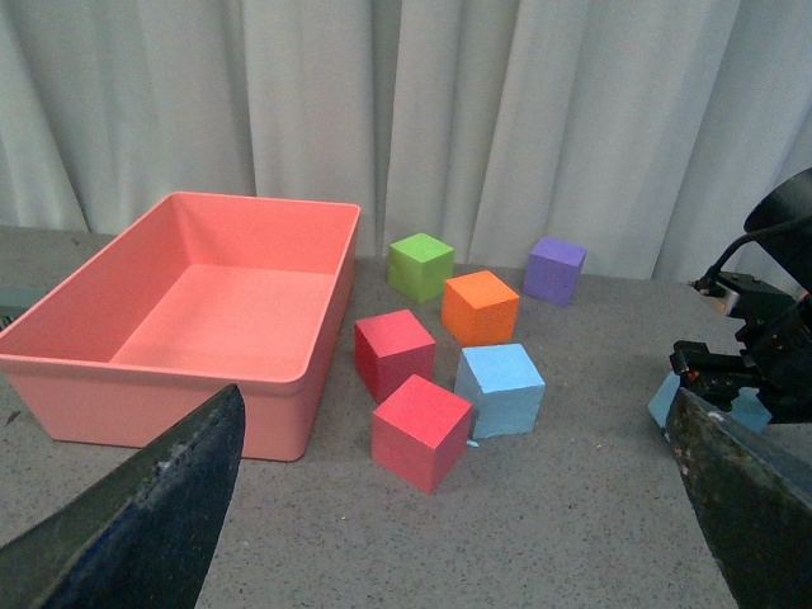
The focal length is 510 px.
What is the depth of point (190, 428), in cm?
8.3
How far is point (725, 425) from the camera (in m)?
0.086
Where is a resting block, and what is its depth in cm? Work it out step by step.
Location: (500, 381)
Edge pixels: (496, 345), (504, 433)
Apparent size = √((504 − 496)² + (433 − 345)²) = 88 px
Actual size ≈ 8.1 cm
Distance from the camera = focal length × actual size / apparent size = 510 × 8.1 / 88 = 46.9 cm
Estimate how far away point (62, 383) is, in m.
0.382
